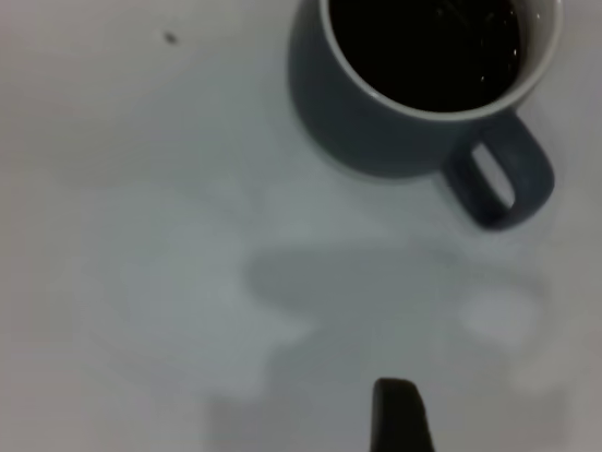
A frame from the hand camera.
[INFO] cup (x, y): (377, 120)
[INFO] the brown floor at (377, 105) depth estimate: not visible
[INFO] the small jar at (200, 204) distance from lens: small jar not found
